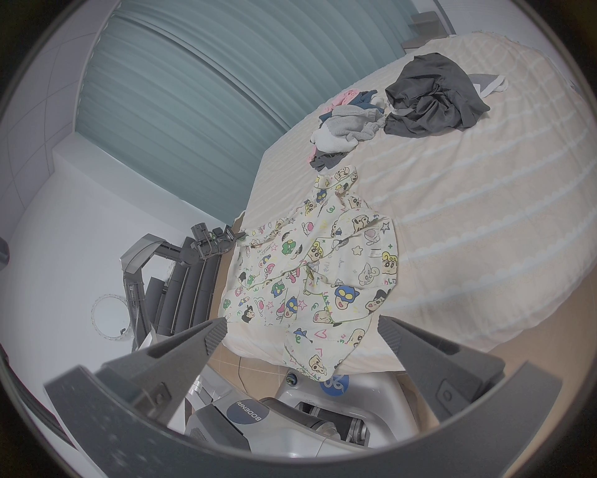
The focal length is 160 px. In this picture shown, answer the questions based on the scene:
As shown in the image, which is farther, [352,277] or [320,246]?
[320,246]

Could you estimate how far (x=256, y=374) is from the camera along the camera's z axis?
0.853 meters

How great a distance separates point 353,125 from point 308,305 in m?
0.558

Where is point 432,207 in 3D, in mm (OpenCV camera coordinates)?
(254, -61, 249)

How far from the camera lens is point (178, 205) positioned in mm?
1827

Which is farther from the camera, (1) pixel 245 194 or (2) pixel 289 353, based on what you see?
(1) pixel 245 194

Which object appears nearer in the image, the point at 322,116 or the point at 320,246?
the point at 320,246

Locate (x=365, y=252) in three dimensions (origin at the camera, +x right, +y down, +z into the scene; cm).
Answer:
(13.4, 2.7, 30.5)

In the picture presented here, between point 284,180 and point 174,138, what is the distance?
1558 millimetres

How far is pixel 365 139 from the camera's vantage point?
1.511 ft

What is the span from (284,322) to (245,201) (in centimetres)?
207.1

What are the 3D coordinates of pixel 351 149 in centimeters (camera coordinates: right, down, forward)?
(17.8, -30.1, 48.5)

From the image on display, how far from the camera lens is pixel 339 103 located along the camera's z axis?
0.522 m

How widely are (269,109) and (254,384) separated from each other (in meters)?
2.142

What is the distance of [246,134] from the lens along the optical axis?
54.98 inches

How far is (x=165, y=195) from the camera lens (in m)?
1.711

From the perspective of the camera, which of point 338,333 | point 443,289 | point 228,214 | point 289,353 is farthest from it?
point 228,214

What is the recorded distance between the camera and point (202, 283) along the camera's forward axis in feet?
5.774

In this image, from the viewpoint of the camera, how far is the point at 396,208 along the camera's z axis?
0.996 ft

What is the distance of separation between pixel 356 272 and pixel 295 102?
1.537 m

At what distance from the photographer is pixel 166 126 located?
3.695 ft

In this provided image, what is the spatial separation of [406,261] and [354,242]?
113mm

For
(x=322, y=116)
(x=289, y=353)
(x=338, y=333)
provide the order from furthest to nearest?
(x=322, y=116) → (x=289, y=353) → (x=338, y=333)
